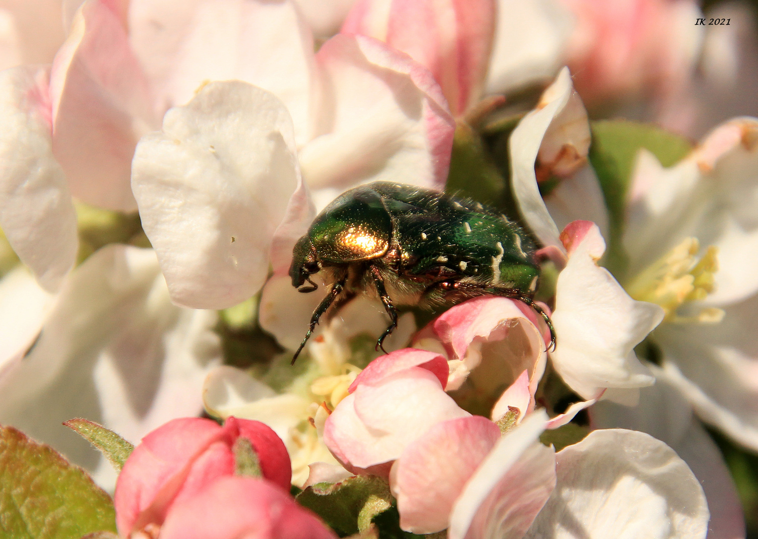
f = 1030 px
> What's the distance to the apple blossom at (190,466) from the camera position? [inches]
2.5 inches.
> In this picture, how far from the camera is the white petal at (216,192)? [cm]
7.3 centimetres.
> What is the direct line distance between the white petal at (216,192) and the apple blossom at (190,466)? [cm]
2.0 centimetres.
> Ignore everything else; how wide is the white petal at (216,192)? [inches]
0.4 inches.
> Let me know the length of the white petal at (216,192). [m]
0.016 metres.
